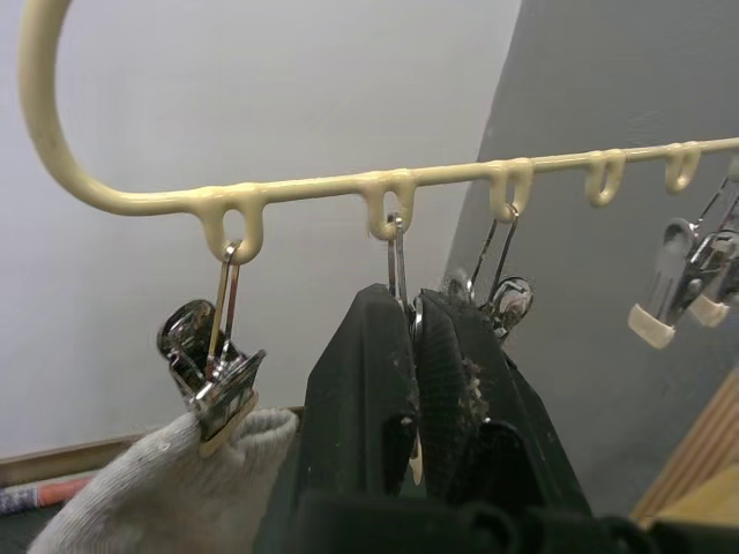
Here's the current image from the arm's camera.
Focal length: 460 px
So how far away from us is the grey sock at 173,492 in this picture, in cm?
13.3 cm
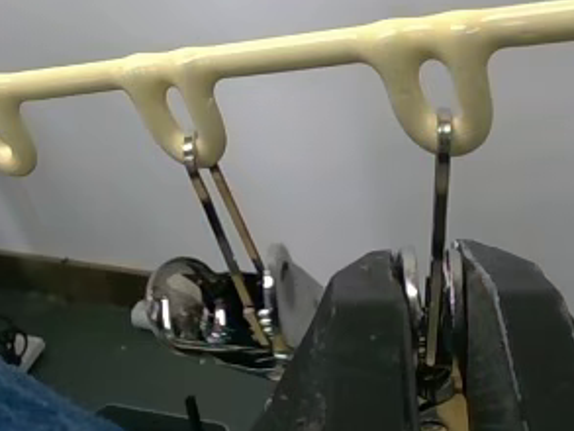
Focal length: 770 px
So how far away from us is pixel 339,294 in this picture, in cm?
8.8 cm
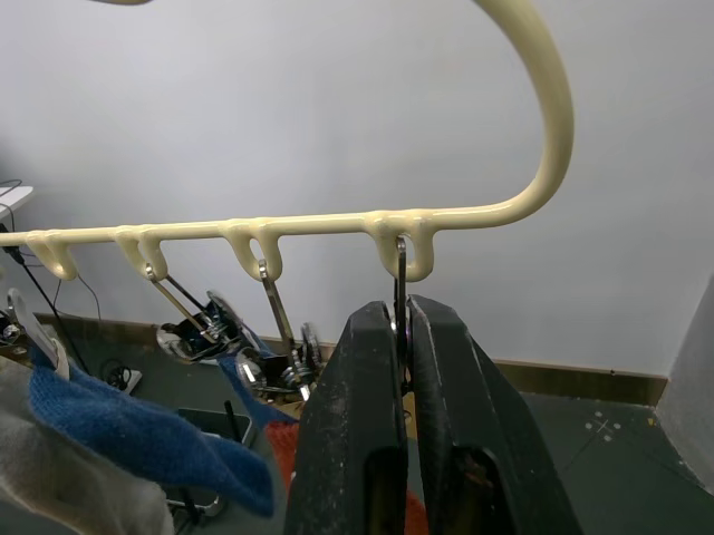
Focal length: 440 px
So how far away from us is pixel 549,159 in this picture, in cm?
9.4 cm
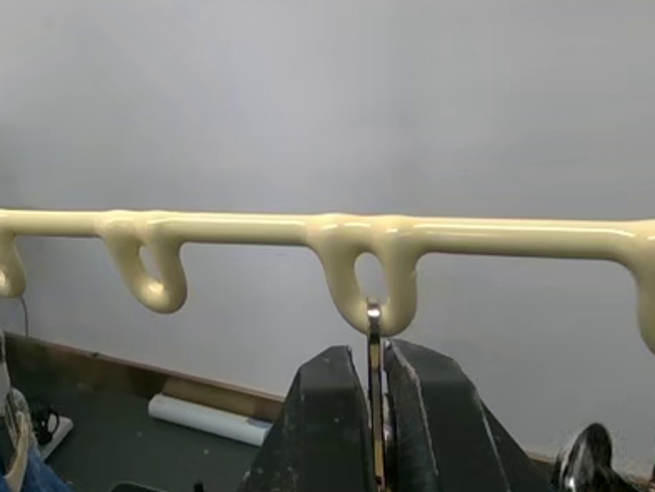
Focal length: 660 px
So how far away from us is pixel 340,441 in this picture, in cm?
7.1 cm
